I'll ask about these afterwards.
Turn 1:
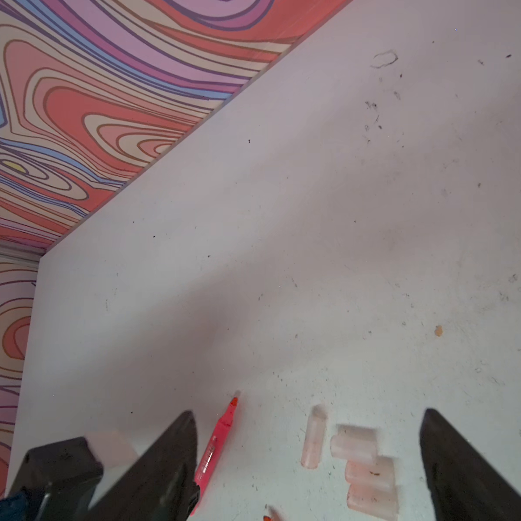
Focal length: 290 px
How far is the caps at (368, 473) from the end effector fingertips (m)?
approx 0.183m
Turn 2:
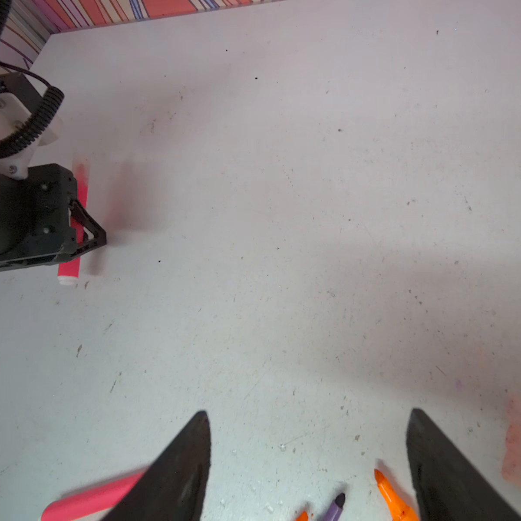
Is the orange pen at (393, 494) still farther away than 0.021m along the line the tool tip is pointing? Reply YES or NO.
YES
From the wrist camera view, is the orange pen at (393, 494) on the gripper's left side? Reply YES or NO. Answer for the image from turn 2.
NO
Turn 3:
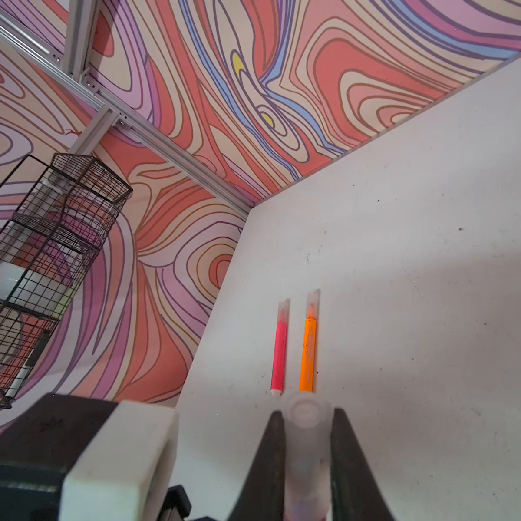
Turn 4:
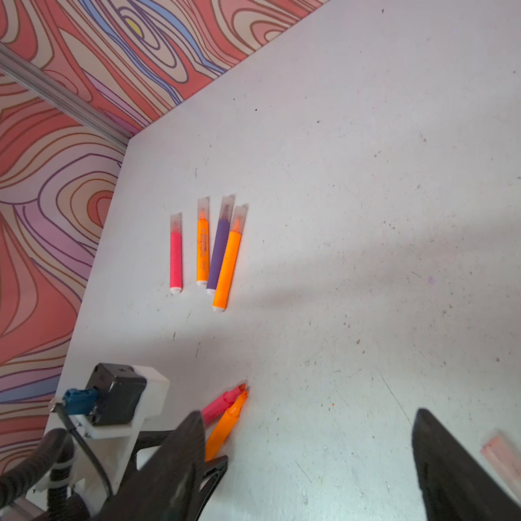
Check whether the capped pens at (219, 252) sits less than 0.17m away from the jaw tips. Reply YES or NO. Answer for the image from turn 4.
NO
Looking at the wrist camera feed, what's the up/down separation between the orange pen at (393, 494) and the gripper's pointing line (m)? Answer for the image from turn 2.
0.120m down in the tool frame.
